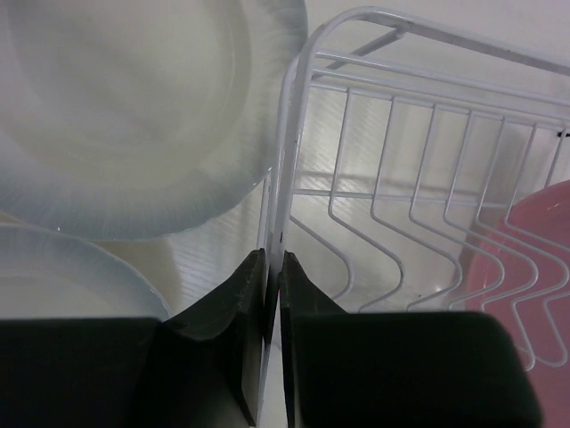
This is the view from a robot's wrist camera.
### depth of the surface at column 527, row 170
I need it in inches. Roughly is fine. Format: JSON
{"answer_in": 12}

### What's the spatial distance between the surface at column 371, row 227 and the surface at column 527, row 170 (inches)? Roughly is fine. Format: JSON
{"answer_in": 6}

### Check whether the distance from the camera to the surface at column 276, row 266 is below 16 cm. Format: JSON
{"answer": true}

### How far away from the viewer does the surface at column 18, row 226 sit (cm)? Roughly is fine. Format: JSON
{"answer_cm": 17}

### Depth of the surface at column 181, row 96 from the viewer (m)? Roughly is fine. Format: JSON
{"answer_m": 0.19}

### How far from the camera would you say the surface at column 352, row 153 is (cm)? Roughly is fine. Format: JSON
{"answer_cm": 25}

